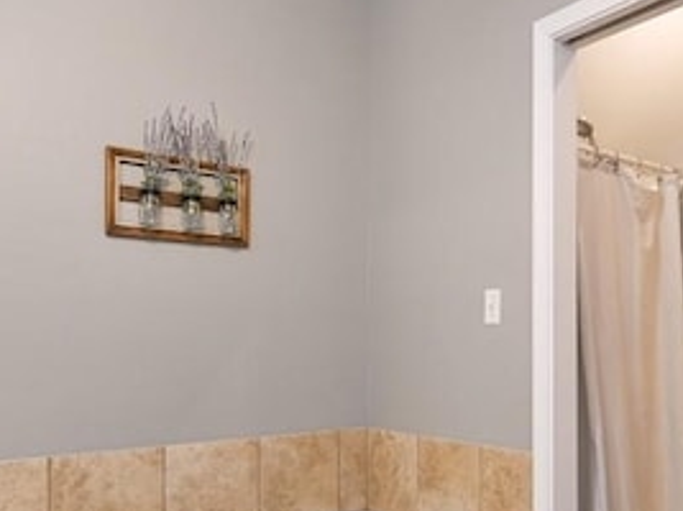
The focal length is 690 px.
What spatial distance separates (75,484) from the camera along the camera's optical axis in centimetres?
215

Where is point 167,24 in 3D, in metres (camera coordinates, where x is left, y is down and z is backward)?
(0.53, -0.72, -2.49)

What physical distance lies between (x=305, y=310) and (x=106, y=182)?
0.78 m

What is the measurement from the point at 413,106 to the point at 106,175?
1066 millimetres

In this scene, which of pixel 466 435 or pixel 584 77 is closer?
pixel 466 435

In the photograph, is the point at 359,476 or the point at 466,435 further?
the point at 359,476

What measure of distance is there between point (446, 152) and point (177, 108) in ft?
2.93

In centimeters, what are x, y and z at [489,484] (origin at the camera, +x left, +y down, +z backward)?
(-47, 73, -209)

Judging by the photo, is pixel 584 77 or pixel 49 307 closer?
pixel 49 307

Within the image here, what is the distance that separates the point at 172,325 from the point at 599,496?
1499 millimetres

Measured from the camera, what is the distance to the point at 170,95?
2.46 metres

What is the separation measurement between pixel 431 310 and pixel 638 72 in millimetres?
1377

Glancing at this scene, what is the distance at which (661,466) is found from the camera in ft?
7.41

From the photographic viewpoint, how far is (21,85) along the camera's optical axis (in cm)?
225

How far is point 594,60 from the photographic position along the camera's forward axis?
2.88m

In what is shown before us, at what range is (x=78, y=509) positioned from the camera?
2.14 metres

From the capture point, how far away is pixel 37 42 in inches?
90.0

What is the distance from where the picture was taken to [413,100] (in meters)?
2.62

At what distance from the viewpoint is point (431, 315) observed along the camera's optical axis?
243 cm

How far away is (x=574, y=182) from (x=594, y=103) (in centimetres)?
104

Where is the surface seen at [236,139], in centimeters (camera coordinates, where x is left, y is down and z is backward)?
(34, -38, -256)
